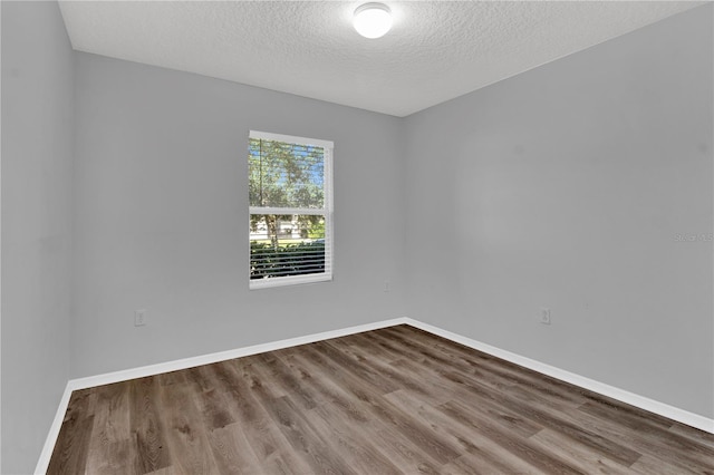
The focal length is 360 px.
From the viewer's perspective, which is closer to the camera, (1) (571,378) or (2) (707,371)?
(2) (707,371)

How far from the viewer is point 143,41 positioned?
2582mm

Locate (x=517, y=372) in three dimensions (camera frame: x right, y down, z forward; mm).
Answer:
(1329, 1125, 2971)

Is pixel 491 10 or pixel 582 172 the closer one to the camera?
pixel 491 10

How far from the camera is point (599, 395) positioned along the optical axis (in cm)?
258

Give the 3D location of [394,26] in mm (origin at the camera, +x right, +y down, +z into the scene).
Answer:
(250, -1412, 2391)

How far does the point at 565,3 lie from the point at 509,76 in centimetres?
106

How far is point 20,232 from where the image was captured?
4.84 ft

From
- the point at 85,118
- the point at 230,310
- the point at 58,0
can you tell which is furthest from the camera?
the point at 230,310

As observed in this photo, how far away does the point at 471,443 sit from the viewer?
2.02 metres

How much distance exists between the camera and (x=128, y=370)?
113 inches

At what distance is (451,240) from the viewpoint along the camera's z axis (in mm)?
3855

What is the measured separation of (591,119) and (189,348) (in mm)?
3735

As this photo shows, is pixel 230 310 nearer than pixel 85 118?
No

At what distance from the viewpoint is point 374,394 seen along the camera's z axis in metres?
2.62

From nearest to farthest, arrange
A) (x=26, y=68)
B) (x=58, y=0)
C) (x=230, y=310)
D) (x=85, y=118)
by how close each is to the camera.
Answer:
1. (x=26, y=68)
2. (x=58, y=0)
3. (x=85, y=118)
4. (x=230, y=310)

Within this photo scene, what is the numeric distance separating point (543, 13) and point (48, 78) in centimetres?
292

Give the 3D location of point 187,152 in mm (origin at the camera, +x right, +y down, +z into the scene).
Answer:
(-1465, -740, 3102)

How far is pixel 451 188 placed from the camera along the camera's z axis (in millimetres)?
3857

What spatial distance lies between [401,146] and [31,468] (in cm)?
411

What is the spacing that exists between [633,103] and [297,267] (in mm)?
3102

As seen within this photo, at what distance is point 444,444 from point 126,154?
3.09m

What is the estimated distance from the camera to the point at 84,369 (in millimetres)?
2732
